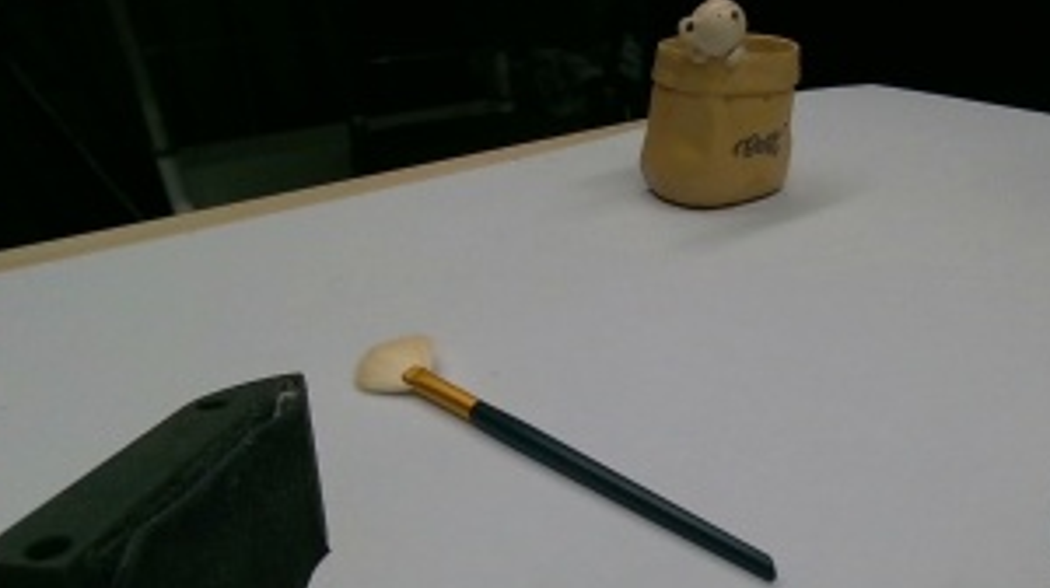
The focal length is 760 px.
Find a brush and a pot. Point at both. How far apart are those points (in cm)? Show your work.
Brush: pixel (572, 460), depth ≈ 21.9 cm
Pot: pixel (722, 120), depth ≈ 38.8 cm
Gap across the image ≈ 17.2 cm
Depth gap = 38.8 - 21.9 = 16.9 cm
Distance = sqrt(gap across the image^2 + depth gap^2) = sqrt(17.2^2 + 16.9^2) = 24.1 cm
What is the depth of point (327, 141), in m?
1.588
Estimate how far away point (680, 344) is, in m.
0.287
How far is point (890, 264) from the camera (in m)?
0.350
